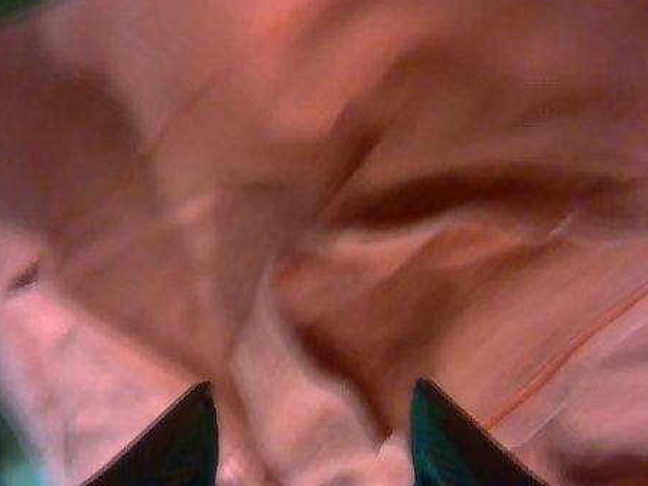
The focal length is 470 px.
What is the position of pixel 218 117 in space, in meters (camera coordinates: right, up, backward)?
(-0.033, 0.040, -0.147)

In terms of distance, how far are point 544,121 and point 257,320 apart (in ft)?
0.36

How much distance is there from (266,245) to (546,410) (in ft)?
0.36

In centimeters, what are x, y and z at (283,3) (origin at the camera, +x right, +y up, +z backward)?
(-1.1, 6.8, -13.1)

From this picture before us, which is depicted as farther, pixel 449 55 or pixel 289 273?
pixel 289 273

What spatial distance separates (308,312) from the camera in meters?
0.16

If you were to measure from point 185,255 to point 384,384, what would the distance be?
0.275 feet

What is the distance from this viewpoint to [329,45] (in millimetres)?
132

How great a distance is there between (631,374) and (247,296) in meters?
0.13

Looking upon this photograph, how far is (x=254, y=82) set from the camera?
14.1cm

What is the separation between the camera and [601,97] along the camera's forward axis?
0.396 ft

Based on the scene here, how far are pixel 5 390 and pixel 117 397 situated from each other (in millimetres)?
61

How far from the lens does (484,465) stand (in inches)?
2.44

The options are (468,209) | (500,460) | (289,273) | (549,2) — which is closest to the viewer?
(500,460)

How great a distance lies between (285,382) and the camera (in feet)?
0.57

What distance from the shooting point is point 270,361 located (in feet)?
0.57

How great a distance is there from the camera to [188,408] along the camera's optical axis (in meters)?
0.08

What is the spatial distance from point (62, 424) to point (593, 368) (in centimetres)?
21.5

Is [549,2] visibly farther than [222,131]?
No

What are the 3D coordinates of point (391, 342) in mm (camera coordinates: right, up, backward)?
(23, -34, -159)

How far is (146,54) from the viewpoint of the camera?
14.6cm

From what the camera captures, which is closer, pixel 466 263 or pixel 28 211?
pixel 466 263

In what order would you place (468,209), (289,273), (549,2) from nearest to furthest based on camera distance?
(549,2), (468,209), (289,273)
